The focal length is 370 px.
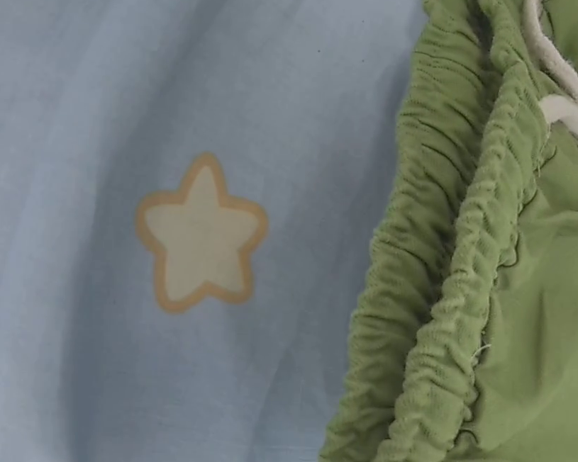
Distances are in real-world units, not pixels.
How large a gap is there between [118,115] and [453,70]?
0.305 ft

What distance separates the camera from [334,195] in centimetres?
11.0

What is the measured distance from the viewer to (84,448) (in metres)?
0.08

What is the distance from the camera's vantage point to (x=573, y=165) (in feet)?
0.41

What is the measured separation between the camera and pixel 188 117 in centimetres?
8.9

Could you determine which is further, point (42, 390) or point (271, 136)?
point (271, 136)

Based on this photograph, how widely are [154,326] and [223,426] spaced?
0.119 feet

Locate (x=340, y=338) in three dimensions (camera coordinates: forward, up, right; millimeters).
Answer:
(113, -34, 16)

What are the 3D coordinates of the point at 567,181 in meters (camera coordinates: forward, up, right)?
(0.124, 0.026, 0.106)

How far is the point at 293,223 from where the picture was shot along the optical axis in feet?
0.34

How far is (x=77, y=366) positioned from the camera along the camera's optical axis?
77 millimetres

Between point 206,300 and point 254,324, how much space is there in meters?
0.02

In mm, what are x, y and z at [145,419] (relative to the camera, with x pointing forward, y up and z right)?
(84, -46, -39)

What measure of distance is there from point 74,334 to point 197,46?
0.07 metres

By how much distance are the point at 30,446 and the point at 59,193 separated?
59mm

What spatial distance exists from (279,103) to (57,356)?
8.2 cm

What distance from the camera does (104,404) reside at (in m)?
0.08

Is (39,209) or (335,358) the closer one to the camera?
(39,209)

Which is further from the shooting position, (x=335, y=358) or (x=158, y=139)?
(x=335, y=358)

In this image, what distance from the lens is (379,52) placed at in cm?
11.4

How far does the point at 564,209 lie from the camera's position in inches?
4.98
